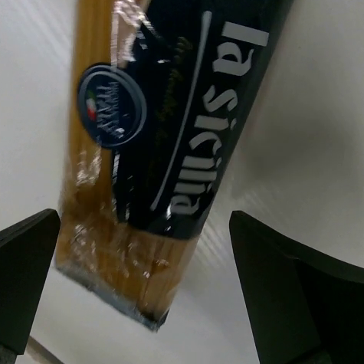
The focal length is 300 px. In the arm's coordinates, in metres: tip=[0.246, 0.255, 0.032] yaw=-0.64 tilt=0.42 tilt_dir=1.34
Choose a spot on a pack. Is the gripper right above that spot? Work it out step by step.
Pack: pixel (156, 150)
Spot straight below the gripper: (142, 216)
Error right in the picture: about 0.009 m
Error up in the picture: about 0.043 m
Picture right, in the arm's axes = (cos(yaw), sin(yaw)) = (cos(-0.64), sin(-0.64)) = (0.802, -0.597)
Picture up, in the arm's axes = (-sin(yaw), cos(yaw)) = (0.597, 0.802)
Move = error right * picture right + error up * picture up = 0.009 * (0.802, -0.597) + 0.043 * (0.597, 0.802) = (0.033, 0.029) m
Target = tip + move = (0.246, 0.255) + (0.033, 0.029) = (0.279, 0.284) m
Distance to move = sqrt(0.033^2 + 0.029^2) = 0.044 m
Lined up (within 0.02 m)? 0.044 >= 0.02, so no
